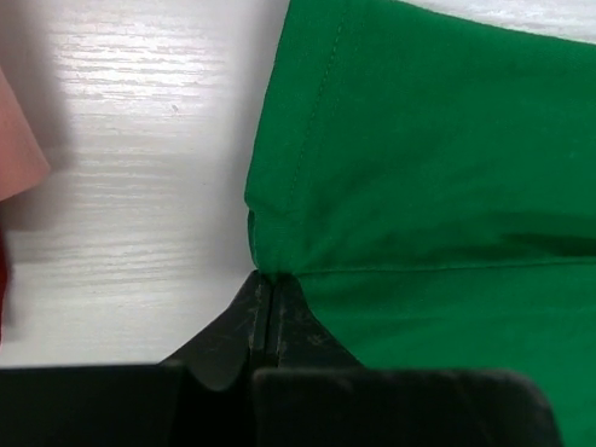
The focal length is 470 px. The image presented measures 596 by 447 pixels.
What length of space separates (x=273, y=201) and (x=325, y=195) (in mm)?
16

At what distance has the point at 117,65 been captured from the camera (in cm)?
13.2

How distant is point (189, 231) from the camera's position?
0.151 meters

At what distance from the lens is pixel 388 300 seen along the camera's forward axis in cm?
16.5

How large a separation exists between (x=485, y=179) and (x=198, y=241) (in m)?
0.095

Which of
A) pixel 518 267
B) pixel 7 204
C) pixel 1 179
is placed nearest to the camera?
pixel 1 179

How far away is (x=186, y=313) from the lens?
0.162 meters

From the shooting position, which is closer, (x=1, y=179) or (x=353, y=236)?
(x=1, y=179)

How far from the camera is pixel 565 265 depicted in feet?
0.553

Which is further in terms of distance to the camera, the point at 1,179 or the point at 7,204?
the point at 7,204

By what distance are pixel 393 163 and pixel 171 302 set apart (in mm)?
87

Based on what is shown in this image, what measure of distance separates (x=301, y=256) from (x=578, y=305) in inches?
4.18

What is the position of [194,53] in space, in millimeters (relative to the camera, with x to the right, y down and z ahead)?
(-29, -48, 133)

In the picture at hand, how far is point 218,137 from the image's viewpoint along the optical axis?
0.464ft

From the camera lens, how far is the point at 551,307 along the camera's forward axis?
0.567 feet

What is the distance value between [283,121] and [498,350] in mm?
119

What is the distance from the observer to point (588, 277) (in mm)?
170

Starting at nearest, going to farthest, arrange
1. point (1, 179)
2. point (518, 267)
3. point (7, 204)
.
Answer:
point (1, 179) < point (7, 204) < point (518, 267)

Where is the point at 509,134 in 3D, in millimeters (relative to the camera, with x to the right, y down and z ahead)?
(67, -28, 150)

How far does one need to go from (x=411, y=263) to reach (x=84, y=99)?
0.379 ft

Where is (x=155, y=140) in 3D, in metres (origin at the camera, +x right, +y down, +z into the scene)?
(-0.042, -0.025, 0.140)

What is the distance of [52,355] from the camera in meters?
0.163

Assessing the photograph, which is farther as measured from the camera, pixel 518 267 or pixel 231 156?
pixel 518 267
